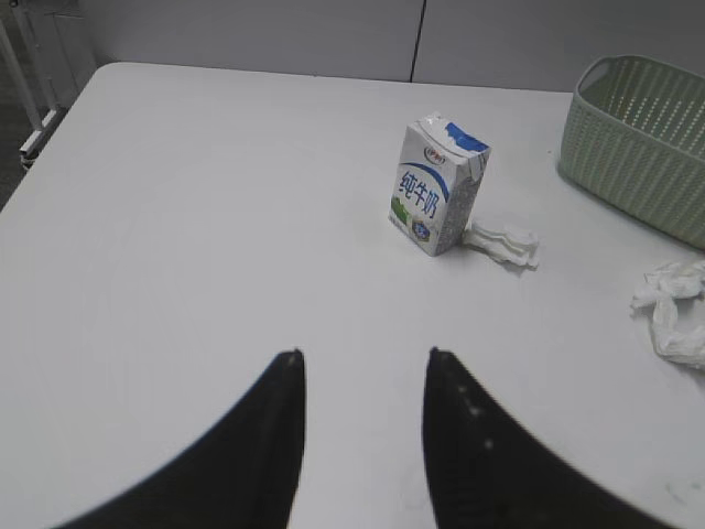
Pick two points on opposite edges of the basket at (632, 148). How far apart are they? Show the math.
Physical size ~ 17.3 cm
Edges: (631, 56), (631, 214)
Size in the image = 214 - 56 = 158 px
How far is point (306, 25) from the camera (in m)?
0.657
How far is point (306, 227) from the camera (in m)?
0.504
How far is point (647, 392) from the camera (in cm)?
41.1
